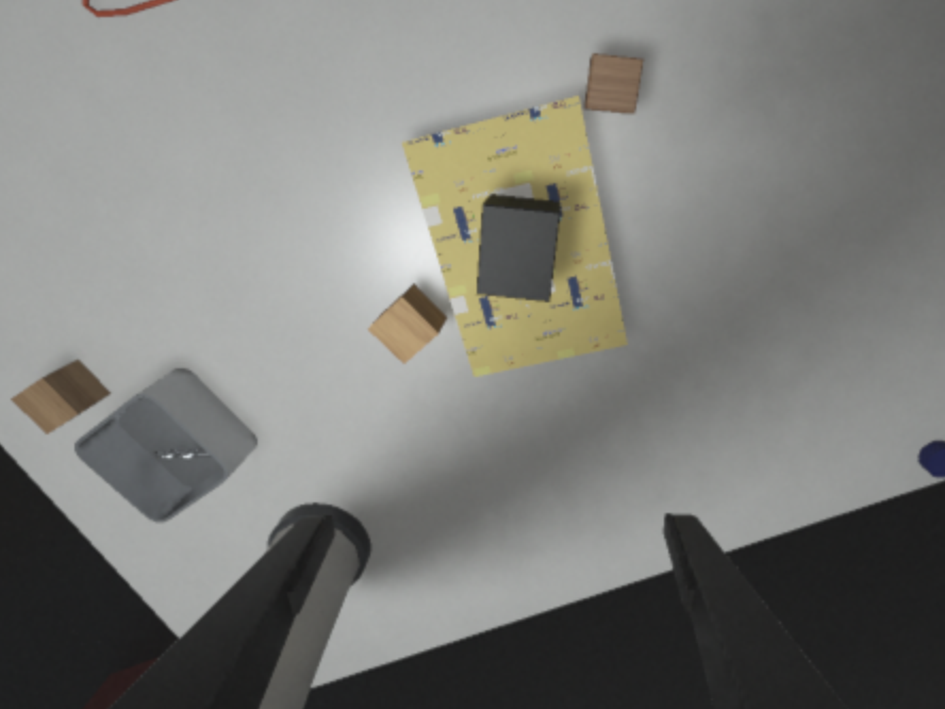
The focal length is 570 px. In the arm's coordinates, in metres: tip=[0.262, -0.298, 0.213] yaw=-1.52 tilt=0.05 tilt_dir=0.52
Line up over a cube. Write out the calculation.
Cube: at (409, 324)
Going straight down, the gripper lands at: (535, 259)
Offset right in the image ≈ -0.092 m
Offset up in the image ≈ -0.055 m
Image right, in the arm's axes = (cos(yaw), sin(yaw)) = (cos(-1.52), sin(-1.52)) = (0.051, -0.999)
Image up, in the arm's axes = (-sin(yaw), cos(yaw)) = (0.999, 0.051)
Move = offset right · image right + offset up · image up = -0.092 · (0.051, -0.999) + (-0.055) · (0.999, 0.051) = (-0.060, 0.089) m
Goal = tip + move = (0.262, -0.298) + (-0.060, 0.089) = (0.202, -0.209) m
Distance to move = √((-0.060)² + 0.089²) = 0.107 m
Already lined up (within 0.02 m)? 0.107 ≥ 0.02, so no
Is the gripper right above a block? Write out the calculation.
Block: at (518, 248)
Going straight down, the gripper lands at: (535, 259)
Offset right in the image ≈ -0.010 m
Offset up in the image ≈ 0.007 m
Image right, in the arm's axes = (cos(yaw), sin(yaw)) = (cos(-1.52), sin(-1.52)) = (0.051, -0.999)
Image up, in the arm's axes = (-sin(yaw), cos(yaw)) = (0.999, 0.051)
Move = offset right · image right + offset up · image up = -0.010 · (0.051, -0.999) + 0.007 · (0.999, 0.051) = (0.006, 0.010) m
Goal = tip + move = (0.262, -0.298) + (0.006, 0.010) = (0.268, -0.288) m
Distance to move = √(0.006² + 0.010²) = 0.012 m
Lined up (within 0.02 m)? 0.012 < 0.02, so yes
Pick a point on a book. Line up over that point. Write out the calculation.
Book: at (520, 169)
Going straight down, the gripper lands at: (535, 259)
Offset right in the image ≈ -0.010 m
Offset up in the image ≈ 0.050 m
Image right, in the arm's axes = (cos(yaw), sin(yaw)) = (cos(-1.52), sin(-1.52)) = (0.051, -0.999)
Image up, in the arm's axes = (-sin(yaw), cos(yaw)) = (0.999, 0.051)
Move = offset right · image right + offset up · image up = -0.010 · (0.051, -0.999) + 0.050 · (0.999, 0.051) = (0.049, 0.013) m
Goal = tip + move = (0.262, -0.298) + (0.049, 0.013) = (0.311, -0.285) m
Distance to move = √(0.049² + 0.013²) = 0.051 m
Already lined up (within 0.02 m)? 0.051 ≥ 0.02, so no
